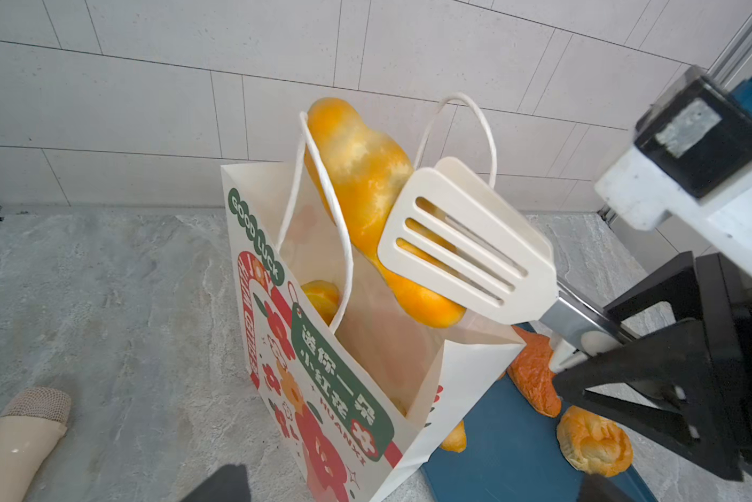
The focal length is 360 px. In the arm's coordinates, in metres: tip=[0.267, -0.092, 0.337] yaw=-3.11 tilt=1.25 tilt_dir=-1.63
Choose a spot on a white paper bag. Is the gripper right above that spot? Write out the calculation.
White paper bag: at (318, 380)
Going straight down, the gripper lands: below the image
Offset right in the image ≈ -0.030 m
Offset up in the image ≈ 0.088 m
Image right, in the arm's axes = (cos(yaw), sin(yaw)) = (cos(-3.11), sin(-3.11)) = (-1.000, -0.032)
Image up, in the arm's axes = (-sin(yaw), cos(yaw)) = (0.032, -1.000)
Move = offset right × image right + offset up × image up = -0.030 × (-1.000, -0.032) + 0.088 × (0.032, -1.000) = (0.033, -0.087) m
New position = tip + move = (0.267, -0.092) + (0.033, -0.087) = (0.300, -0.179) m
Distance to move = √(0.033² + (-0.087)²) = 0.093 m
Lined up (within 0.02 m)? 0.093 ≥ 0.02, so no
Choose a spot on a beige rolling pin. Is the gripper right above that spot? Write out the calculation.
Beige rolling pin: at (3, 463)
Going straight down, the gripper lands: below the image
Offset right in the image ≈ -0.273 m
Offset up in the image ≈ 0.077 m
Image right, in the arm's axes = (cos(yaw), sin(yaw)) = (cos(-3.11), sin(-3.11)) = (-1.000, -0.032)
Image up, in the arm's axes = (-sin(yaw), cos(yaw)) = (0.032, -1.000)
Move = offset right × image right + offset up × image up = -0.273 × (-1.000, -0.032) + 0.077 × (0.032, -1.000) = (0.275, -0.068) m
New position = tip + move = (0.267, -0.092) + (0.275, -0.068) = (0.542, -0.160) m
Distance to move = √(0.275² + (-0.068)²) = 0.283 m
Lined up (within 0.02 m)? 0.283 ≥ 0.02, so no
